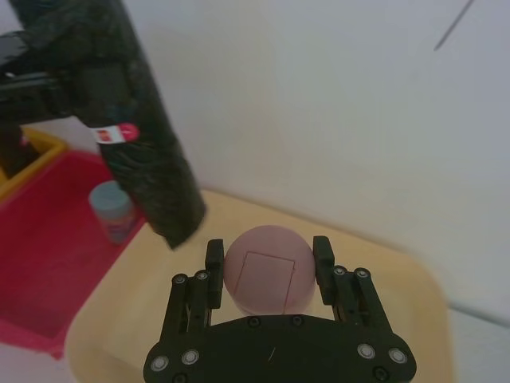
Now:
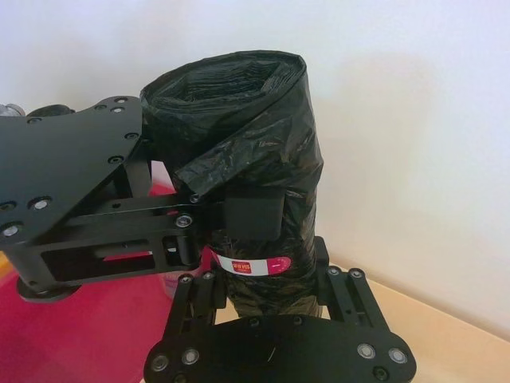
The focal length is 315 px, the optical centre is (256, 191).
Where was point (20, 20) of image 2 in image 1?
out of view
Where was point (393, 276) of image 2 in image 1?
[281, 204]
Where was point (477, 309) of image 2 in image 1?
[335, 218]
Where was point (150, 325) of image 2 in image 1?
[98, 264]
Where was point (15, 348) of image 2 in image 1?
out of view
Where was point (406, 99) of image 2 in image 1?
[263, 73]
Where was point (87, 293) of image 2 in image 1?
[38, 247]
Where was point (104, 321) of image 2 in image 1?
[58, 266]
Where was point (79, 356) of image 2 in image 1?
[39, 293]
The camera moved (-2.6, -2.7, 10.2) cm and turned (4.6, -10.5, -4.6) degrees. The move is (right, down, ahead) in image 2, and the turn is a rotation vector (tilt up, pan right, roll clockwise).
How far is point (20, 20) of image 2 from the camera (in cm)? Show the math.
Same point in image 1: out of view, so can't triangulate
Depth by eye ≈ 35.8 cm
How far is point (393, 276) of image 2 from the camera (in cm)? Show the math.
Same point in image 1: (281, 204)
Lens distortion: small
With the camera's turn undone = (281, 204) rotated by (-4.6, 10.5, 4.6) degrees = (339, 235)
Parallax in x = 339 − 393 = -54 px
Pixels from centre = 339 − 256 = 83 px
Depth = (focal length × move right − pixels from centre × move ahead) ÷ parallax = (315 × (-2.6) − 83 × 10.2) ÷ (-54) = (-819 − 846.6) ÷ (-54) = -1665.6 ÷ (-54) = 30.8 cm
